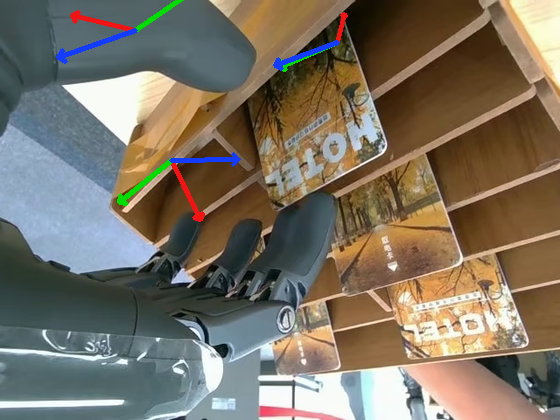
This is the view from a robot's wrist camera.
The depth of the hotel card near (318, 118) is 6.2 in.
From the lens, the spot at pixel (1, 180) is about 51.9 in away.
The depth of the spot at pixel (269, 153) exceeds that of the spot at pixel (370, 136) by 1.5 in.
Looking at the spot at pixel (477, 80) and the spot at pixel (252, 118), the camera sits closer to the spot at pixel (477, 80).
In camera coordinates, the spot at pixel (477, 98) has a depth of 5.0 in.
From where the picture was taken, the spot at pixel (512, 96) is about 4.7 in away.
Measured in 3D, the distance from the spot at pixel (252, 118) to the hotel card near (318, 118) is 1.7 in.
